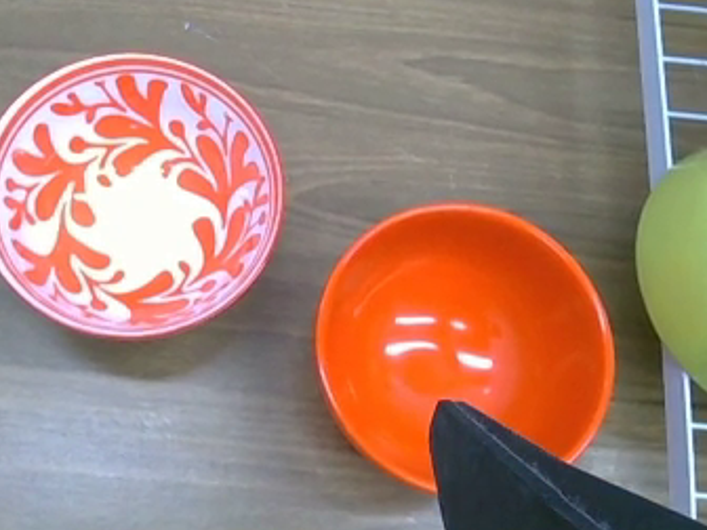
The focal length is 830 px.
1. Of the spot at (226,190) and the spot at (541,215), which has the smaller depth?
The spot at (226,190).
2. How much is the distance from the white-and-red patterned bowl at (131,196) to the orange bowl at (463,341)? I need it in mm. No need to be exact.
151mm.
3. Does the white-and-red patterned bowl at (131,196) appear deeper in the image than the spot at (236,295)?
Yes.
